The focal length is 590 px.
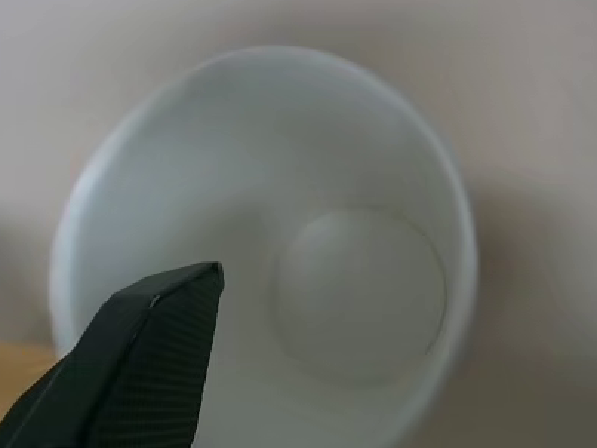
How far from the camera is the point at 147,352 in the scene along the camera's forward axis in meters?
0.073

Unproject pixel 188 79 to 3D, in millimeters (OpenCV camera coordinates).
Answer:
(-21, -28, 118)

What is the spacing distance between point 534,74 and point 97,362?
151 millimetres

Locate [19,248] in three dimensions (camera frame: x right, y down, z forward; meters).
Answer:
(-0.104, 0.009, 0.229)

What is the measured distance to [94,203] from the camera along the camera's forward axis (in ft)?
0.412

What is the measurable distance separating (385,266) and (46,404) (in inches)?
4.56

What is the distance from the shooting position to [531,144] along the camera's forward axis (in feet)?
0.544

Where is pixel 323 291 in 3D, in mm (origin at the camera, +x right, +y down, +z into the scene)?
(8, 20, 175)

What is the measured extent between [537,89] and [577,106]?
1.3cm

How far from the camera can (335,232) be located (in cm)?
17.5

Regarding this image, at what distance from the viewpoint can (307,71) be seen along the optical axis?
0.119 m

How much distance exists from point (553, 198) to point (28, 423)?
142 millimetres

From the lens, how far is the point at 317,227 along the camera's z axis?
0.581 ft

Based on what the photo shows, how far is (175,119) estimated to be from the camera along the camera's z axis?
124 mm

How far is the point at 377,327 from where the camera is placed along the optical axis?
0.165m

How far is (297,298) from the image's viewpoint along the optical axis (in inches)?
7.00

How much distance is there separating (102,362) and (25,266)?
17.7 centimetres

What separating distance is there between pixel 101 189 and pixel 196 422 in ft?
0.187
